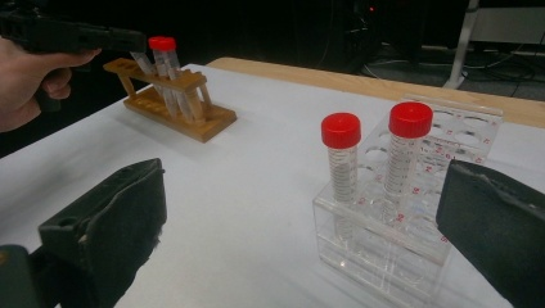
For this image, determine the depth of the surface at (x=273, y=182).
I'd estimate 30.4 centimetres.
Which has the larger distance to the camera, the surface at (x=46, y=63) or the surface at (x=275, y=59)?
I think the surface at (x=275, y=59).
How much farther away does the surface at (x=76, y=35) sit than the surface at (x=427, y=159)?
My estimate is 10.3 centimetres.
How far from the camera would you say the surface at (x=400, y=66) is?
181.7 centimetres.
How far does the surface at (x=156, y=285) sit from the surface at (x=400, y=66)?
Roughly 196.3 centimetres in a straight line.
